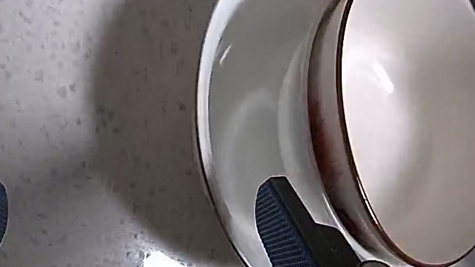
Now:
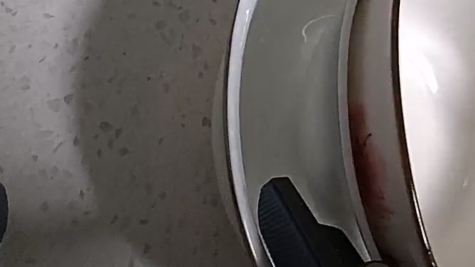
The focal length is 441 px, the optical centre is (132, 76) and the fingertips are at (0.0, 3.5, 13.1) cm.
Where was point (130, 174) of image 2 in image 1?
[121, 149]
